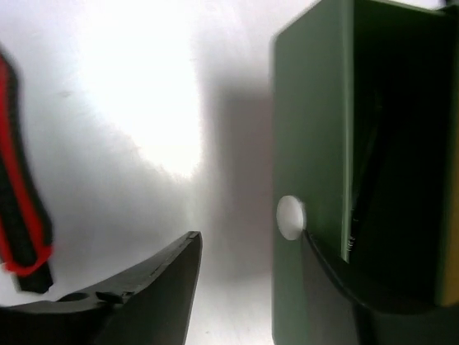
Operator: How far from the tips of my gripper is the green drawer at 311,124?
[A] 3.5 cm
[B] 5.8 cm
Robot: [B]
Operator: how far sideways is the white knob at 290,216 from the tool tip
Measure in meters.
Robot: 0.018 m to the right
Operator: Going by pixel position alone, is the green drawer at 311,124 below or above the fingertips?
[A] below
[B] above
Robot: [B]
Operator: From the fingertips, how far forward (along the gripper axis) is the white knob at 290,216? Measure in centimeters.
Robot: 0.7 cm
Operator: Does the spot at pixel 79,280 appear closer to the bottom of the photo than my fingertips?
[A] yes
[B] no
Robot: [A]
